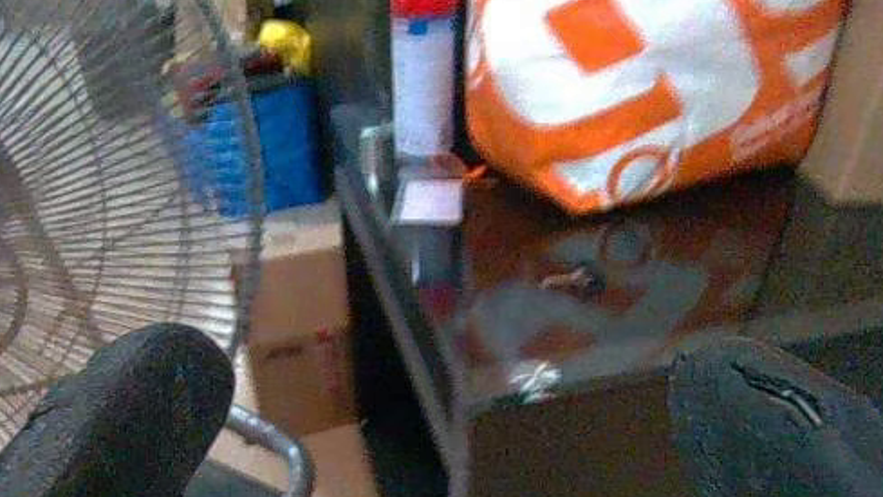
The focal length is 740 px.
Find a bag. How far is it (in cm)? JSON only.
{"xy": [654, 24], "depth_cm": 55.3}
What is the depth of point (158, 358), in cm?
8.5
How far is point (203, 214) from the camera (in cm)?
41.9
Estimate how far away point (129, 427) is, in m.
0.07
